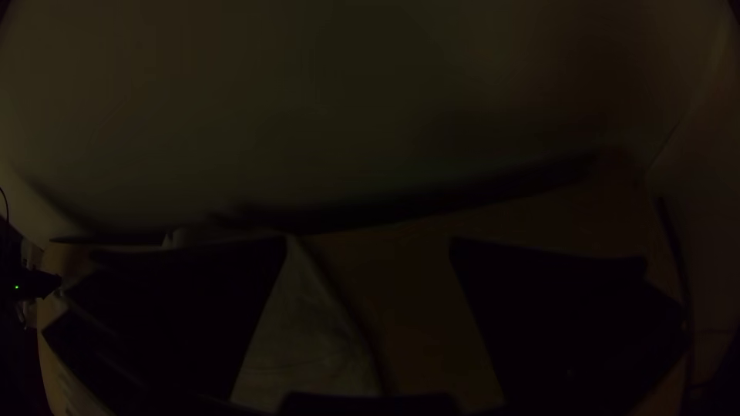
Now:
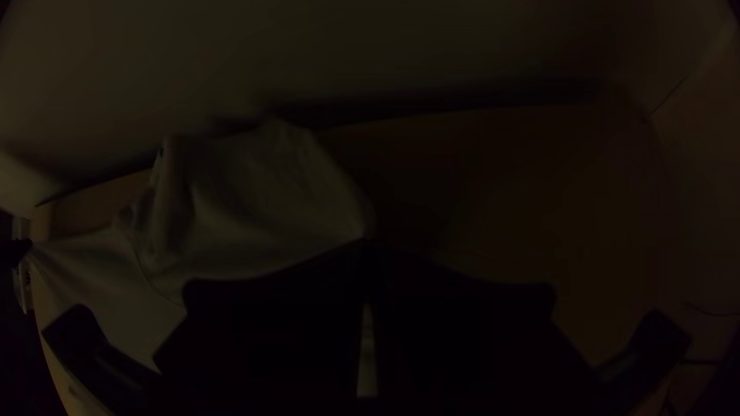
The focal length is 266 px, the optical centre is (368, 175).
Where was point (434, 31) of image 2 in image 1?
[430, 143]
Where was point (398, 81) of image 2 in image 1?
[401, 185]
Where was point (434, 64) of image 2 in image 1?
[432, 169]
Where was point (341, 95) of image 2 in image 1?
[351, 198]
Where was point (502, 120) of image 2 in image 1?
[494, 216]
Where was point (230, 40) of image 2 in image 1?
[253, 152]
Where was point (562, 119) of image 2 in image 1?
[552, 205]
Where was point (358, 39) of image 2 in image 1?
[363, 154]
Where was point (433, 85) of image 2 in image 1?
[433, 185]
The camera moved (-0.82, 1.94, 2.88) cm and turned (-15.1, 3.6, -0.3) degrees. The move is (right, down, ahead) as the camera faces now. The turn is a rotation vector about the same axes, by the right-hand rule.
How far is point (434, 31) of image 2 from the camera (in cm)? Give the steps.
In image 1: (430, 143)
Lens distortion: too large to triangulate
Estimated depth ≈ 14.0 cm
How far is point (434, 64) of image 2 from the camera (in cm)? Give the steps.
In image 1: (432, 169)
Lens distortion: too large to triangulate
Estimated depth ≈ 16.9 cm
